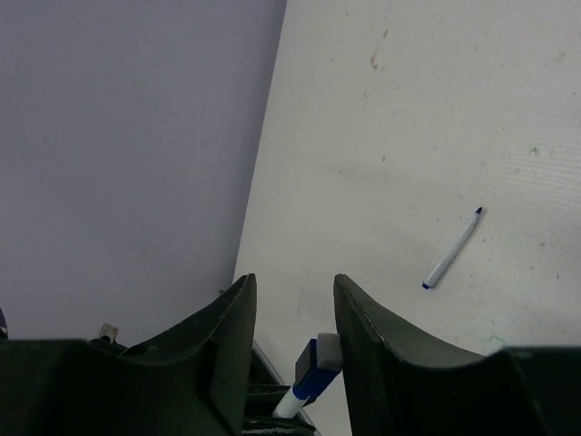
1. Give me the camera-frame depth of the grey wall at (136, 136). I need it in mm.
About 624 mm.
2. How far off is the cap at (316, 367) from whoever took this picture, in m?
About 0.126 m.
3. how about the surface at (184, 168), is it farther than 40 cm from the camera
Yep.
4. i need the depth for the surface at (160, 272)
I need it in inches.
About 27.7 in.
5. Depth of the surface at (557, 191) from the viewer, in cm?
About 24.6 cm.
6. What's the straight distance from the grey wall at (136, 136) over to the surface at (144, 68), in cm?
About 11.6 cm.
